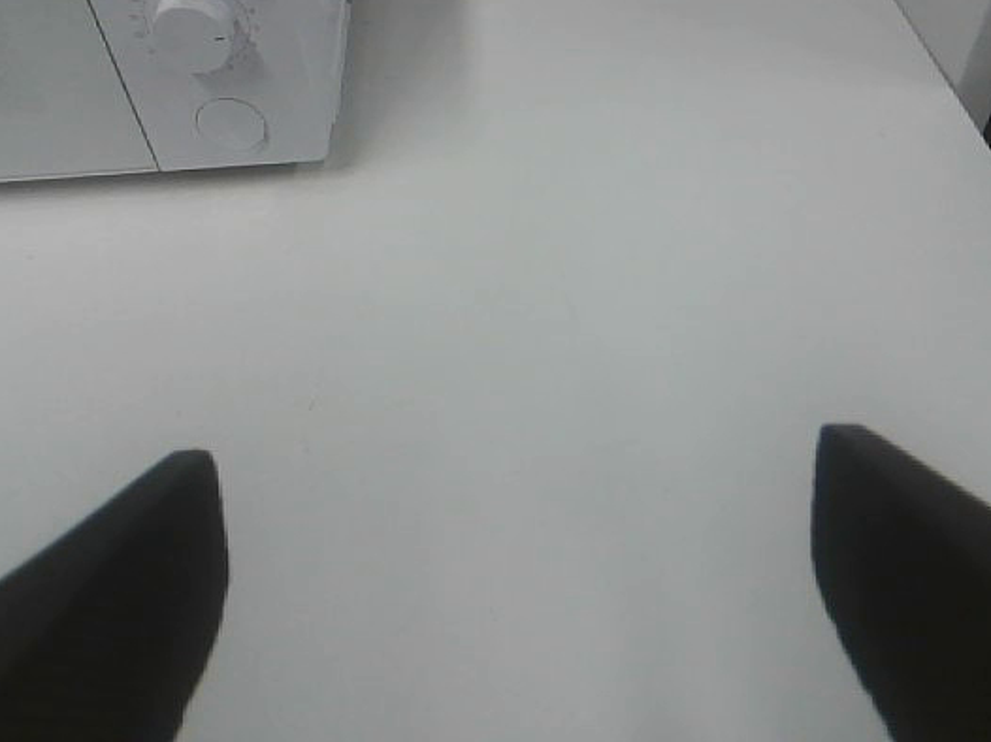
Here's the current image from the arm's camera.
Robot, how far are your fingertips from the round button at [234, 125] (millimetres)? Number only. 424
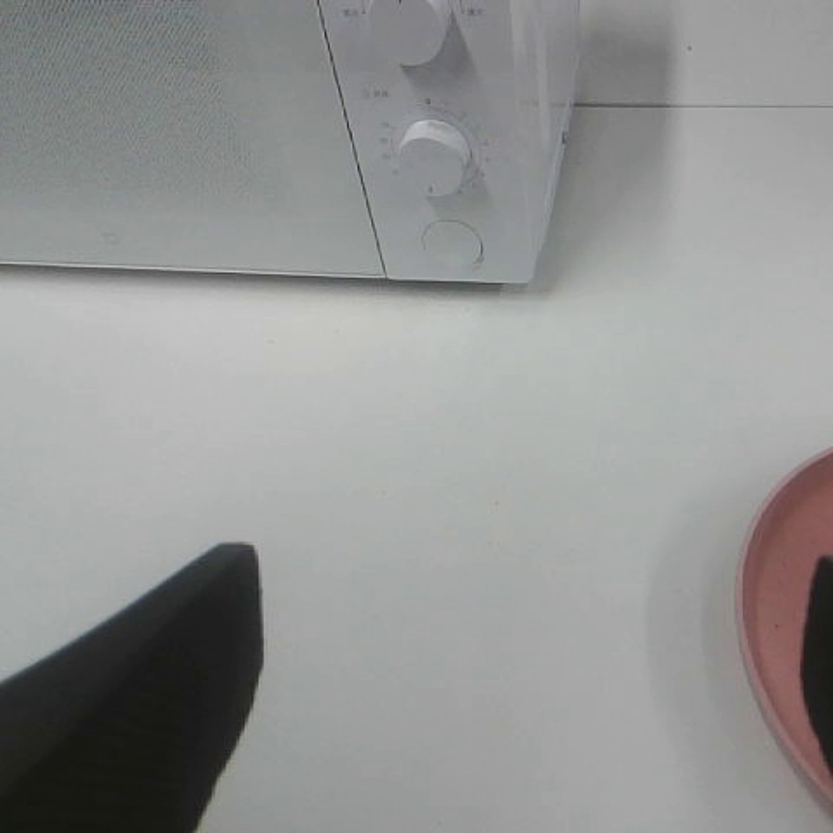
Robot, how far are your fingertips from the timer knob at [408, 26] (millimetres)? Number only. 357
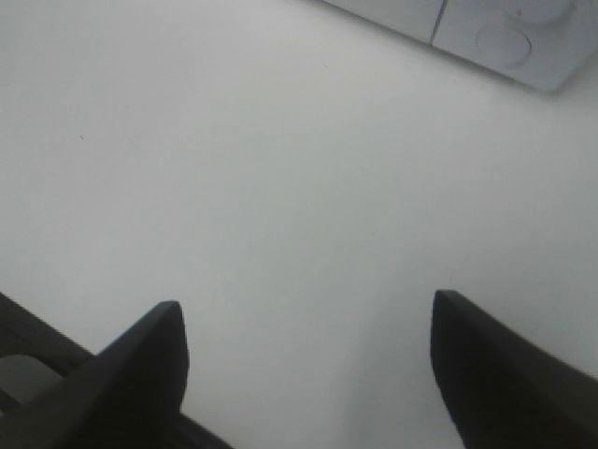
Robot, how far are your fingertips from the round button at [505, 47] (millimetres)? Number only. 273
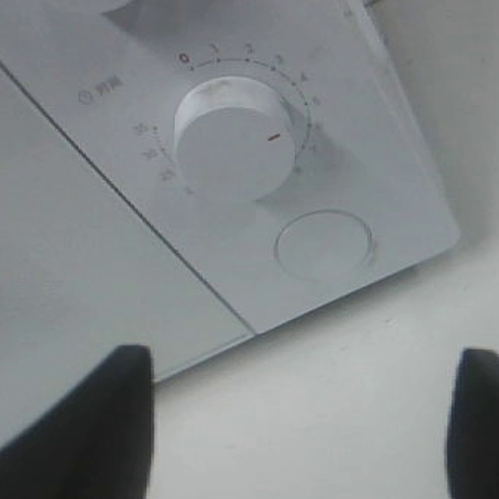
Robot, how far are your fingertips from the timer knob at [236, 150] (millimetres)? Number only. 119
